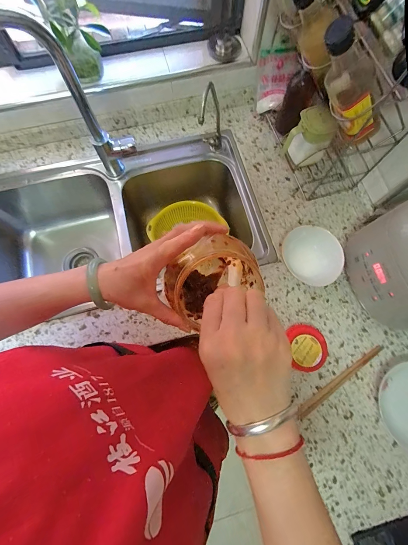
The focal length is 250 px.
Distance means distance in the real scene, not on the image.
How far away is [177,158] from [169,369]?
541 millimetres

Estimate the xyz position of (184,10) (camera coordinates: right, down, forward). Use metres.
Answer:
(-0.050, -0.686, 0.655)

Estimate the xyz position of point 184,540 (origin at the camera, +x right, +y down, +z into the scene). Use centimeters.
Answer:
(-2.0, 26.3, 24.5)

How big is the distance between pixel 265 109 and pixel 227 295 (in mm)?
646

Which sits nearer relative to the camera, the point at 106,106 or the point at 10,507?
the point at 10,507

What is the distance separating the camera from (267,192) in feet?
2.097

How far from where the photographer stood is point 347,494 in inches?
18.52

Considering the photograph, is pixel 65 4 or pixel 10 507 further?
pixel 65 4

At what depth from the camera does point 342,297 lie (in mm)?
575

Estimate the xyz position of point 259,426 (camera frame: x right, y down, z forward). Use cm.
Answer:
(4.4, 12.1, 19.6)

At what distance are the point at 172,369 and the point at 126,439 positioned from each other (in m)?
0.174

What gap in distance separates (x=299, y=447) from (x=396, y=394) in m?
0.579

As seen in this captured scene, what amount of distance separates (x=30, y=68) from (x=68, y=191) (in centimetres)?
28.3

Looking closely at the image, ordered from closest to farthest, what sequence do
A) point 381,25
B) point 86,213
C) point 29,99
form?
point 381,25
point 29,99
point 86,213

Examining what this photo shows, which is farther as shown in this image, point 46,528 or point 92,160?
point 92,160

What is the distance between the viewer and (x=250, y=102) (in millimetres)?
713

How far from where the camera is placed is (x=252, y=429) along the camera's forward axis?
0.649 ft

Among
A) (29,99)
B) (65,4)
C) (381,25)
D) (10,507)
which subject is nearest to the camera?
(10,507)

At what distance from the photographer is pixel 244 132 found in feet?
2.266

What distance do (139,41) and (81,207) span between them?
45.9 centimetres

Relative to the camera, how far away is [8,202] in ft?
2.224

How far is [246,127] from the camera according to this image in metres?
0.695

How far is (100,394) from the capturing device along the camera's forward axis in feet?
0.865
